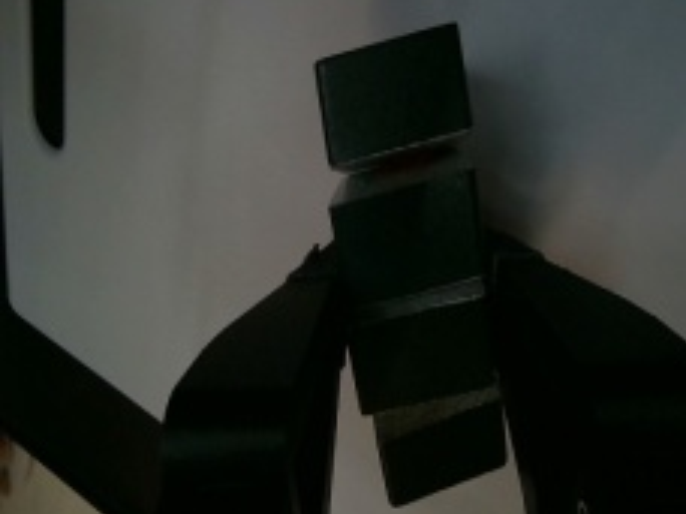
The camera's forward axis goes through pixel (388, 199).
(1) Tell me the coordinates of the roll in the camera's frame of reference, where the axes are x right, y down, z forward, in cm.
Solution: (0.3, -1.8, 11.2)
